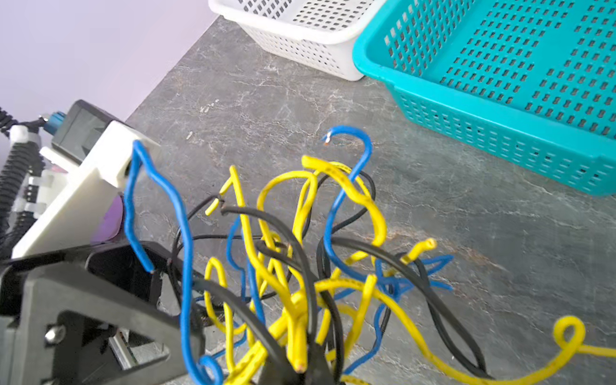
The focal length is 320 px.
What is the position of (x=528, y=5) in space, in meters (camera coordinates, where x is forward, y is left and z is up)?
(0.381, -0.257, 0.206)

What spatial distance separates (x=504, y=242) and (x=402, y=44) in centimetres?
20.3

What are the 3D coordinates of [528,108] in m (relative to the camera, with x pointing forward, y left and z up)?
(0.335, -0.223, 0.081)

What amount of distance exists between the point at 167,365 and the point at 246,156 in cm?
31.1

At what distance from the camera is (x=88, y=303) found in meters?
0.14

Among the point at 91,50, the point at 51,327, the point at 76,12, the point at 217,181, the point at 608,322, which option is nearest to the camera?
the point at 51,327

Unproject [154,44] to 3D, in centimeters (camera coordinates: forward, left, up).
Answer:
(58.8, 29.6, 26.6)

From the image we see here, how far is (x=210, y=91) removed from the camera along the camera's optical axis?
0.52m

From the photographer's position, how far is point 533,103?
0.33 metres

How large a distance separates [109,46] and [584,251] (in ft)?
2.28

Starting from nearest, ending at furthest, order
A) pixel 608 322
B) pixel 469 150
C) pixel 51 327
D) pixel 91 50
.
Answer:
pixel 51 327 < pixel 608 322 < pixel 469 150 < pixel 91 50

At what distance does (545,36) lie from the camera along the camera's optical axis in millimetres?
357

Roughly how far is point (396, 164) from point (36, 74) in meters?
0.57

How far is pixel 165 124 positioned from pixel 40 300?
443mm

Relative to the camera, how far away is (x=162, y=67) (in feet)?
2.02

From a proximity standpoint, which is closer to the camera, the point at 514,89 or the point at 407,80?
the point at 407,80

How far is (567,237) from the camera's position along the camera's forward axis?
27.8cm

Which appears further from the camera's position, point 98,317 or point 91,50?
point 91,50

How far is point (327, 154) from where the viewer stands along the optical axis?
389mm

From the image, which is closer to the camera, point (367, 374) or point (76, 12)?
point (367, 374)

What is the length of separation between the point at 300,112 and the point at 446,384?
32.0cm

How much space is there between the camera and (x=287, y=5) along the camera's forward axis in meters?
0.52

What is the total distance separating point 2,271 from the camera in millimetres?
138
